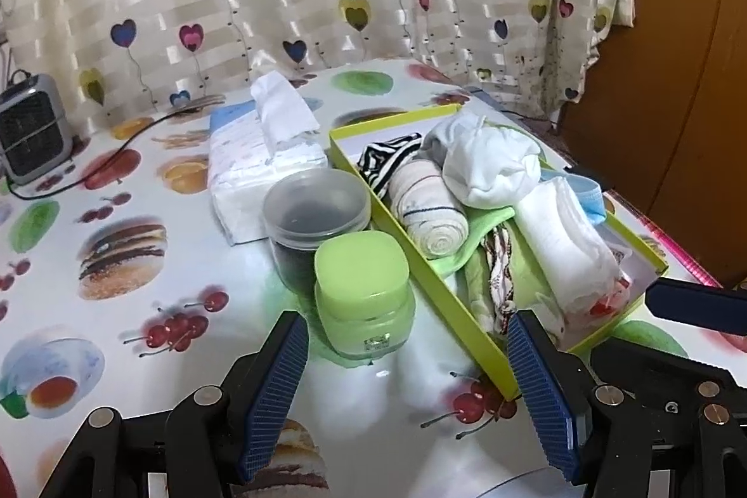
Operator: After mirroring the image left-to-right, which would appear higher, the green jar at pixel (366, 301) or the white tissue pack at pixel (264, 138)?
Robot: the white tissue pack
Operator: If the camera's near clipping plane were pushed steadily outward, which of the white tissue pack at pixel (264, 138) or the green jar at pixel (366, 301) would get clipped first?
Robot: the green jar
